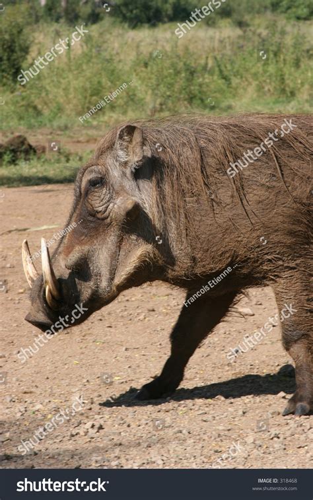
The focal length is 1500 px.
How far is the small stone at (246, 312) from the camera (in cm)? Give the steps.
Endpoints: (237, 311), (253, 312)
True span ≈ 11.7 cm
Span in pixels = √((253 − 237)² + (312 − 311)²) = 16 px
Depth = focal length × true span ÷ span in pixels = 1500 × 11.7 ÷ 16 = 1096.9 cm
